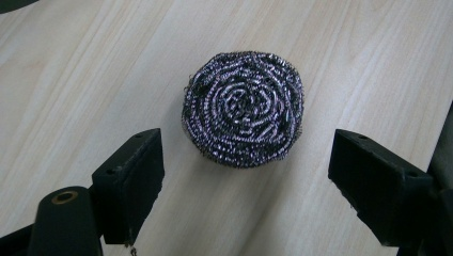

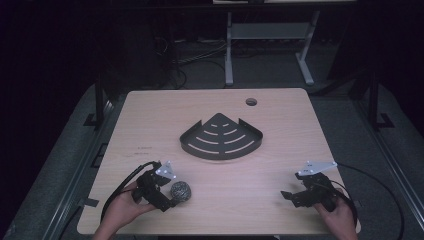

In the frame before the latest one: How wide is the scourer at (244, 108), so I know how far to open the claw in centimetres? 5.4 centimeters
